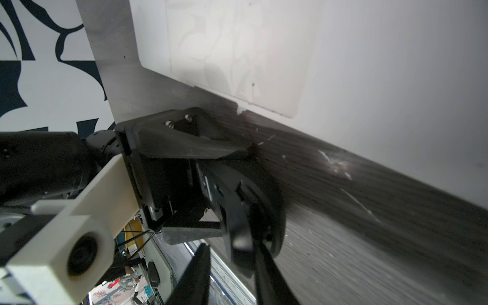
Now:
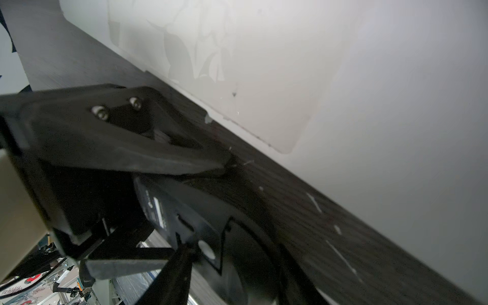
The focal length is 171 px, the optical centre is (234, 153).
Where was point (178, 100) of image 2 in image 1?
[217, 102]
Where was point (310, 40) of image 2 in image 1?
[296, 33]
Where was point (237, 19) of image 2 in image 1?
[249, 34]
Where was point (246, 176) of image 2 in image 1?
[271, 149]
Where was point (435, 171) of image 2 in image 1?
[401, 100]
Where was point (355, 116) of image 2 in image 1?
[336, 76]
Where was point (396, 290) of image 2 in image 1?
[409, 221]
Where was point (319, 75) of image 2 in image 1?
[307, 55]
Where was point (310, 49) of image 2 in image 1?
[297, 39]
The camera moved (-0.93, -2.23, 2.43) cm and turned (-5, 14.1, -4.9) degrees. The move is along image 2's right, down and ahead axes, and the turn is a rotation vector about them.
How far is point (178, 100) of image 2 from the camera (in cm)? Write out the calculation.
Match in image 1: (217, 102)
Lens distortion: small
Corrected for the turn = (217, 102) rotated by (5, -14.1, 4.9) degrees = (177, 79)
Parallax in y = 79 - 100 = -21 px
Pixels from centre = 79 - 153 = -74 px
Depth = (focal length × move down - pixels from centre × move ahead) / parallax = (171 × (-2.23) - (-74) × 2.43) / (-21) = (-381.33 - (-179.82)) / (-21) = -201.51 / (-21) = 9.6 cm
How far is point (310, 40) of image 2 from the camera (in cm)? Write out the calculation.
Match in image 1: (296, 33)
Lens distortion: small, but non-square pixels can throw off triangulation
Depth by eye ≈ 5.0 cm
